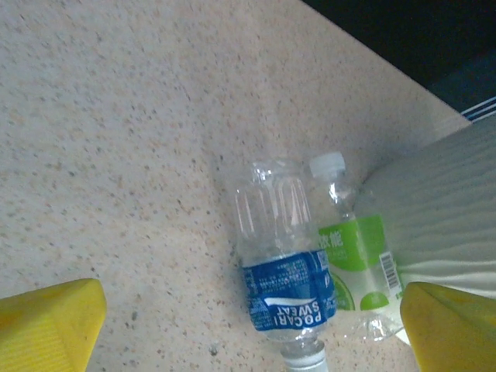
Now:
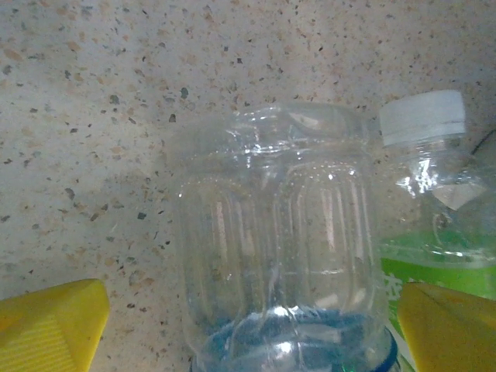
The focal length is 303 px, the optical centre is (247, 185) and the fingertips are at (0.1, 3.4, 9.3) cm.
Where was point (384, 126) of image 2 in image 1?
[312, 169]
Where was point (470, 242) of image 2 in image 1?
[350, 210]
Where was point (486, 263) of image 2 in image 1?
[356, 217]
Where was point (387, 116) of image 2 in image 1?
[312, 165]
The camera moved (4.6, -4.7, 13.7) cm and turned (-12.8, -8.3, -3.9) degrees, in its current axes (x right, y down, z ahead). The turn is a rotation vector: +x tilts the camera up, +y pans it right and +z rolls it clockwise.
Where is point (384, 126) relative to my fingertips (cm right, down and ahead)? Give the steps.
Match in image 1: (312, 169)
Lens distortion: small
Without the rotation = (312, 169) rotated by (12.8, 8.3, 3.9) degrees = (367, 103)
Shift in y = 103 - 126 = -23 px
Pixels from centre = 103 - 185 = -82 px
Depth = (focal length × move down - pixels from centre × move ahead) / shift = (303 × (-4.7) - (-82) × 13.7) / (-23) = (-1424.1 - (-1123.4)) / (-23) = -300.7 / (-23) = 13.1 cm
Right of the camera = (x - centre x) × depth / focal length = (384 - 247) × 13.1 / 303 = 5.9 cm
Down from the camera = (y - centre y) × depth / focal length = (126 - 185) × 13.1 / 303 = -2.6 cm
From the fingertips = (right, down, depth) - fingertips = (5.9, -2.6, 13.1) - (0.1, 3.4, 9.3) = (5.8, -6.0, 3.8) cm
If I closed now, would that point be between the fingertips? no
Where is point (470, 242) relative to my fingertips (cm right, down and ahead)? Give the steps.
Match in image 1: (350, 210)
Lens distortion: small
Without the rotation = (350, 210) rotated by (12.8, 8.3, 3.9) degrees = (403, 150)
Shift in y = 150 - 242 = -92 px
Pixels from centre = 150 - 185 = -35 px
Depth = (focal length × move down - pixels from centre × move ahead) / shift = (303 × (-4.7) - (-35) × 13.7) / (-92) = (-1424.1 - (-479.5)) / (-92) = -944.6 / (-92) = 10.3 cm
Right of the camera = (x - centre x) × depth / focal length = (470 - 247) × 10.3 / 303 = 7.6 cm
Down from the camera = (y - centre y) × depth / focal length = (242 - 185) × 10.3 / 303 = 1.9 cm
From the fingertips = (right, down, depth) - fingertips = (7.6, 1.9, 10.3) - (0.1, 3.4, 9.3) = (7.5, -1.5, 1.0) cm
If I closed now, would that point be between the fingertips? no
